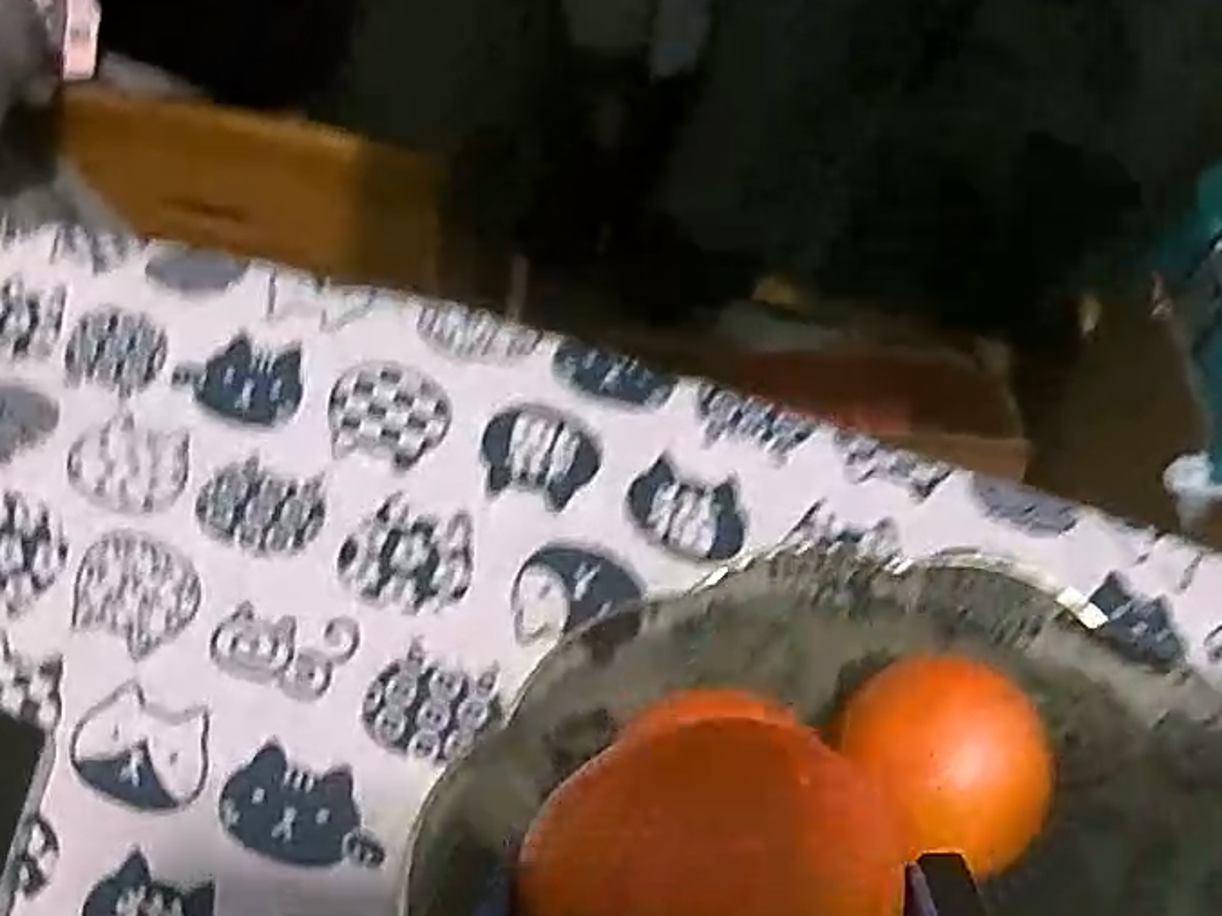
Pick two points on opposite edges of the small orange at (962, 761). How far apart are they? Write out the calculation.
Real size ≈ 5.8 cm
Opposite edges: (891, 667), (1027, 845)
Apparent size = sqrt((1027 - 891)^2 + (845 - 667)^2) = 224 px
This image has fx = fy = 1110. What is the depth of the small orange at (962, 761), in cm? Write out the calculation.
Depth = focal length * real size / apparent size = 1110 * 5.8 / 224 = 28.7 cm
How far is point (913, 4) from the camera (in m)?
0.447
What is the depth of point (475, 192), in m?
0.725
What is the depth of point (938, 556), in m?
0.356
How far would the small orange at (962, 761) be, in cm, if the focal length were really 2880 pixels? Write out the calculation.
Depth = focal length * real size / apparent size = 2880 * 5.8 / 224 = 74.6 cm
